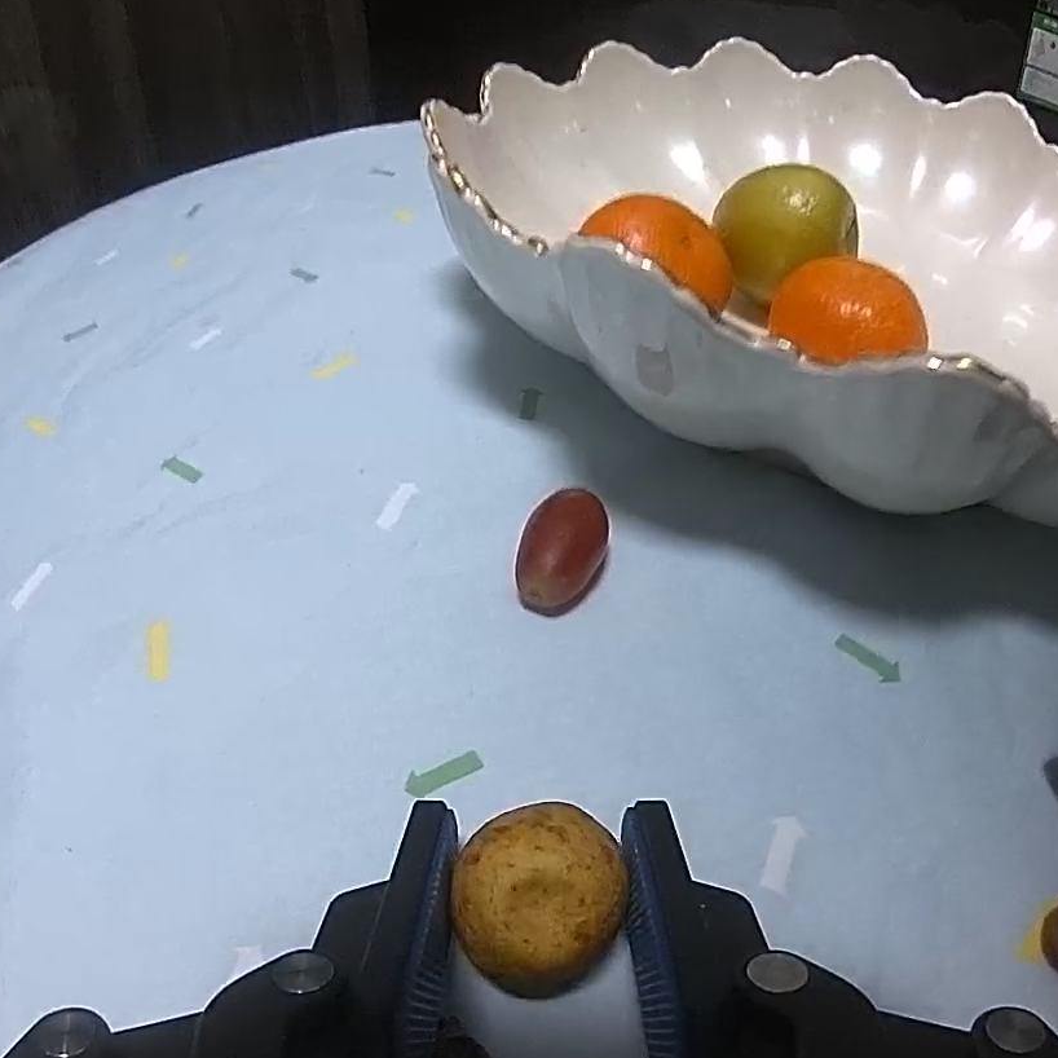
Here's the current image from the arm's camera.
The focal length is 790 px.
would the round yellow-brown fruit at 543,872 be more than 10 millimetres across
Return a boolean. Answer: True
